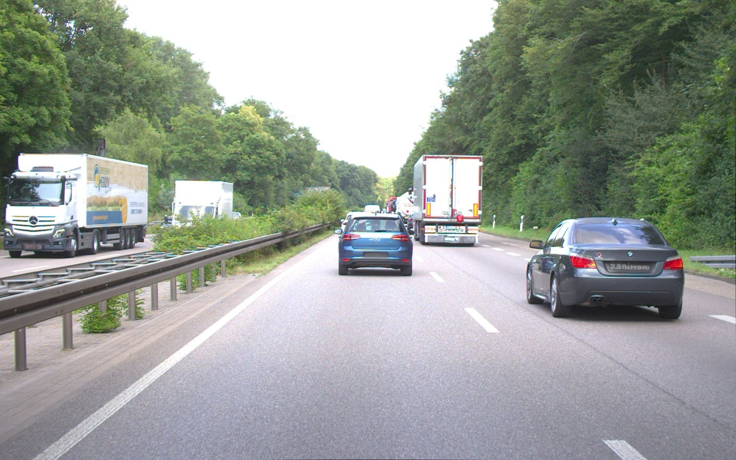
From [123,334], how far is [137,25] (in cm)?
6404

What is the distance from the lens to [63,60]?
66.5 meters

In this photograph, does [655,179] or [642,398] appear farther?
[655,179]

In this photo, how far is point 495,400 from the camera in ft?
34.9

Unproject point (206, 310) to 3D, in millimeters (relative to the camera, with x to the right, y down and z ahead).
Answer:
(-2384, 1265, 19666)

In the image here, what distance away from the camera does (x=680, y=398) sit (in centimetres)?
1095

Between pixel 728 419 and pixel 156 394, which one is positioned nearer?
pixel 728 419

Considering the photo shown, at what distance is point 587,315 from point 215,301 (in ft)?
21.6

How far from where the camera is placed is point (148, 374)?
12091mm

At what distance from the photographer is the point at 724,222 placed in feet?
138

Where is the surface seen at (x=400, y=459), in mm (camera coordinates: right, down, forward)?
(215, 1421, 8024)

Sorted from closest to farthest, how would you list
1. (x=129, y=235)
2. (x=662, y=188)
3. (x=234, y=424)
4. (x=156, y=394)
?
(x=234, y=424) → (x=156, y=394) → (x=662, y=188) → (x=129, y=235)

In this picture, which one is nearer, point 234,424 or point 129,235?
point 234,424

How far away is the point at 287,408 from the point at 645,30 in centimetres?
5104

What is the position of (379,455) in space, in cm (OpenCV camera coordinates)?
(9, 143, 820)

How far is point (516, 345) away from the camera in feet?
49.3

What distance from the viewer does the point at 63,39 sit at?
69.7 m

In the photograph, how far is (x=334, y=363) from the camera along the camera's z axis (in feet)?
43.1

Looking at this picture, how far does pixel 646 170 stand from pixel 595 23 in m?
11.1

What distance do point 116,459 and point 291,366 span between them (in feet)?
15.6

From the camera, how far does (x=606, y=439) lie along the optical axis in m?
8.85

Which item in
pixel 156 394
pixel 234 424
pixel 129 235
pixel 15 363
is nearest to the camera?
pixel 234 424

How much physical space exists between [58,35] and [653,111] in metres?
32.6
